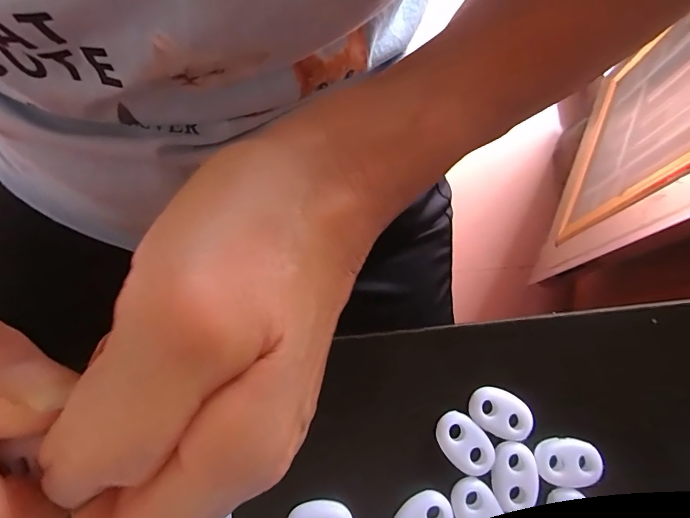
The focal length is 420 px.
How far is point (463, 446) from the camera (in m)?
0.147
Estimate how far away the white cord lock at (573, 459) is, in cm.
14.8
